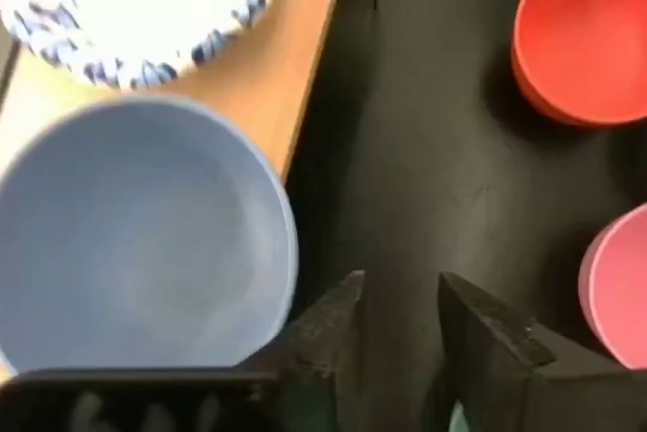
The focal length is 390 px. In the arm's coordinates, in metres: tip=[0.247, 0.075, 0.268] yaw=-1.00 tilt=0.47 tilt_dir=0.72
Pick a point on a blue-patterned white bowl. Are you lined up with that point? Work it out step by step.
Blue-patterned white bowl: at (50, 24)
Going straight down, the gripper lands at: (400, 270)
Error right in the image ≈ -0.197 m
Error up in the image ≈ 0.142 m
Image right, in the arm's axes = (cos(yaw), sin(yaw)) = (cos(-1.00), sin(-1.00)) = (0.540, -0.841)
Image up, in the arm's axes = (-sin(yaw), cos(yaw)) = (0.841, 0.540)
Move = error right × image right + error up × image up = -0.197 × (0.540, -0.841) + 0.142 × (0.841, 0.540) = (0.013, 0.242) m
Target = tip + move = (0.247, 0.075) + (0.013, 0.242) = (0.260, 0.317) m
Distance to move = √(0.013² + 0.242²) = 0.242 m
Lined up (within 0.02 m)? 0.242 ≥ 0.02, so no
